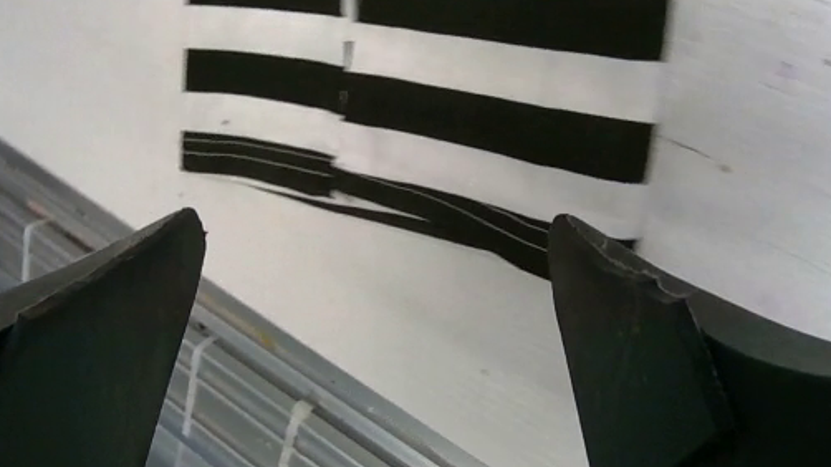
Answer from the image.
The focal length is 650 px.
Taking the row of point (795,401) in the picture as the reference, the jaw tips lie above it.
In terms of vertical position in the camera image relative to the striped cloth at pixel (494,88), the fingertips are further down.
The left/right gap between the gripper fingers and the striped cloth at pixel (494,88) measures 3.9 centimeters right.
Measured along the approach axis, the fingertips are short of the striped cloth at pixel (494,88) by 8.4 centimeters.
